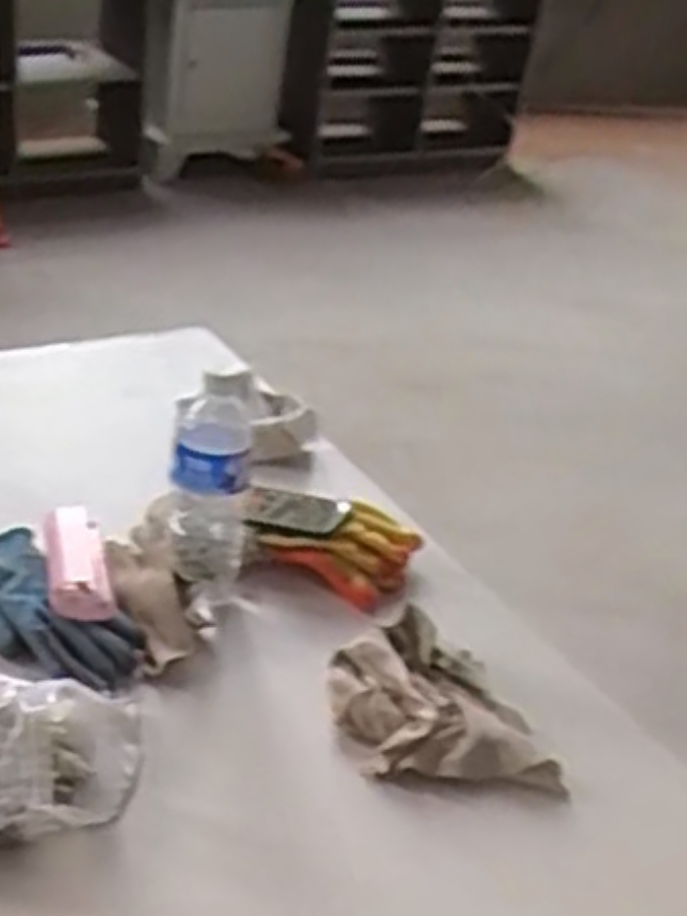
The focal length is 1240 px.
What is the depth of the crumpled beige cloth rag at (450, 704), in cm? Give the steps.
Endpoints: (408, 603), (566, 797)
Real size ≈ 20.9 cm
Apparent size = √((566 - 408)² + (797 - 603)²) = 250 px
Distance from the camera = focal length × real size / apparent size = 1240 × 20.9 / 250 = 103.7 cm
